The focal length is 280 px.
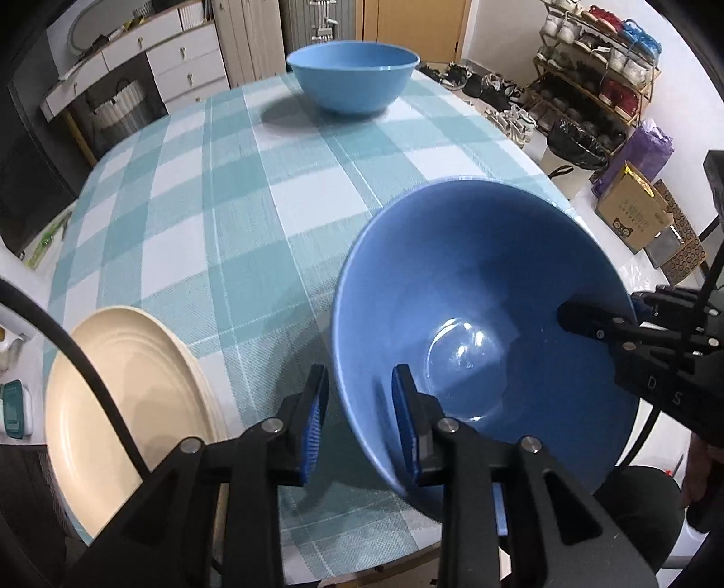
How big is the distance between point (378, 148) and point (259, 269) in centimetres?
19.1

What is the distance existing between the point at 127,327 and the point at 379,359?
0.18m

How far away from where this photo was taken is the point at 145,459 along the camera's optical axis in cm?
13.3

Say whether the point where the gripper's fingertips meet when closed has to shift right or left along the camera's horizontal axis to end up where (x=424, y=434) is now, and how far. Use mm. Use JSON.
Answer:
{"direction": "right", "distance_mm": 19}

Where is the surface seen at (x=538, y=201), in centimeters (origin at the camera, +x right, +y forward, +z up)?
(10.3, 12.8, 5.7)

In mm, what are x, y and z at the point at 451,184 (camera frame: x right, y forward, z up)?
(49, 131, 61)

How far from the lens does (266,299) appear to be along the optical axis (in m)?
0.20

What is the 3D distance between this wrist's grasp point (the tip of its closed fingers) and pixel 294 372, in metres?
0.07

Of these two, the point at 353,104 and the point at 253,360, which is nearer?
the point at 253,360

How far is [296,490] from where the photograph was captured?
5.73 inches

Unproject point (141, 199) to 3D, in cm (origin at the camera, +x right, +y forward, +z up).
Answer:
(-27.4, 25.4, 12.7)

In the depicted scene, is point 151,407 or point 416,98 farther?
point 416,98

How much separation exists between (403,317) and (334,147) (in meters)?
0.23

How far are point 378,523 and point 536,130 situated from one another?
1.90 meters

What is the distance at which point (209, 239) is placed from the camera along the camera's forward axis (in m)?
0.22

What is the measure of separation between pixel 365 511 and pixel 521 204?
0.692 ft

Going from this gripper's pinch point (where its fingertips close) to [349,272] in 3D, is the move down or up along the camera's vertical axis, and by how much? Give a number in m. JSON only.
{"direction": "up", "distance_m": 0.046}

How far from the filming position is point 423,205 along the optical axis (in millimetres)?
134

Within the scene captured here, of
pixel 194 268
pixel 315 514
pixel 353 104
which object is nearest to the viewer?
pixel 315 514

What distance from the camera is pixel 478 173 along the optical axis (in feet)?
0.88

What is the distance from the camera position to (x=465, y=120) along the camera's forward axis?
0.32 meters

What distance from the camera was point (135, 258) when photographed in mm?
216

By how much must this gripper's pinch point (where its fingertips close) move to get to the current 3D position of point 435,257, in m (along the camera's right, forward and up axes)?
(0.045, 0.027, 0.060)

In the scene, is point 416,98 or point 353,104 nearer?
point 353,104

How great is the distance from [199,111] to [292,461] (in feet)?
1.77

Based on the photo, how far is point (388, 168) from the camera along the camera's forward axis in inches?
10.35

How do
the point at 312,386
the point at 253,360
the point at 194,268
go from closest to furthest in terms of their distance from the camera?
the point at 312,386 < the point at 253,360 < the point at 194,268
